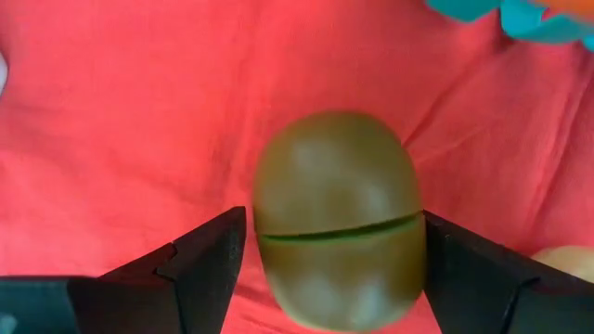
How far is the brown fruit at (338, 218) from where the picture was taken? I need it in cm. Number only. 8.3
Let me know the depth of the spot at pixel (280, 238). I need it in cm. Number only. 8.9
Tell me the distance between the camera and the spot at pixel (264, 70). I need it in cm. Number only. 11.2
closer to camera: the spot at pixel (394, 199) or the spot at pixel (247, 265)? spot at pixel (394, 199)
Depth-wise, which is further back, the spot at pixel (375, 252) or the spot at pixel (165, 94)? spot at pixel (165, 94)
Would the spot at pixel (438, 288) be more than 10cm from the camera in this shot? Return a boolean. False
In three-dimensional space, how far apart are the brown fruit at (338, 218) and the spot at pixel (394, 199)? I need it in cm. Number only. 1.7
